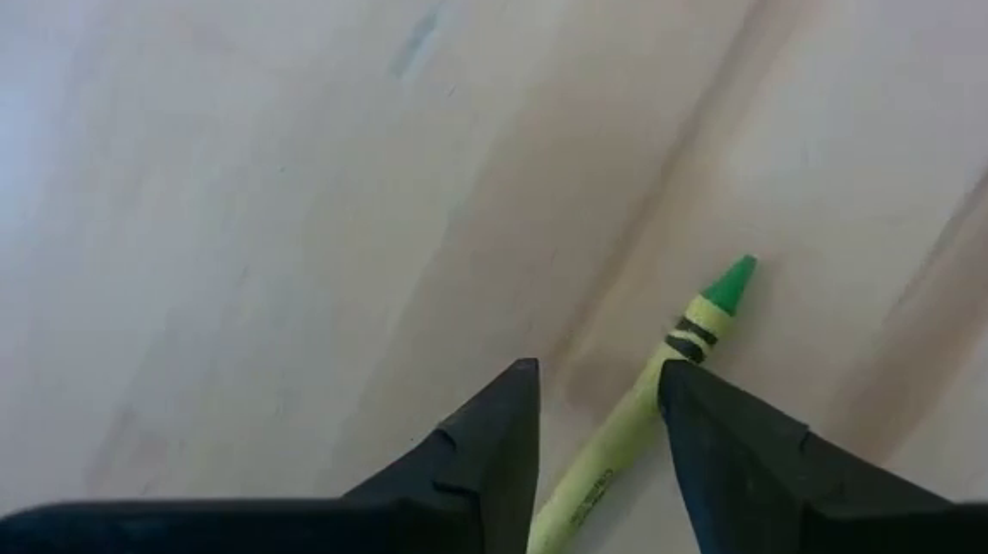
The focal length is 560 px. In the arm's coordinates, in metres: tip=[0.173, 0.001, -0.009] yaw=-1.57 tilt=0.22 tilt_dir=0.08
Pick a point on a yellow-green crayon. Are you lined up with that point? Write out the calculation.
Yellow-green crayon: at (630, 429)
Where the gripper would land: (604, 374)
Offset right in the image ~ 0.005 m
Offset up in the image ~ -0.011 m
Image right, in the arm's axes = (cos(yaw), sin(yaw)) = (cos(-1.57), sin(-1.57)) = (0.001, -1.000)
Image up, in the arm's axes = (-sin(yaw), cos(yaw)) = (1.000, 0.001)
Move = offset right * image right + offset up * image up = 0.005 * (0.001, -1.000) + (-0.011) * (1.000, 0.001) = (-0.011, -0.005) m
Goal = tip + move = (0.173, 0.001) + (-0.011, -0.005) = (0.162, -0.004) m
Distance to move = sqrt((-0.011)**2 + (-0.005)**2) = 0.012 m
Lined up (within 0.02 m)? 0.012 < 0.02, so yes
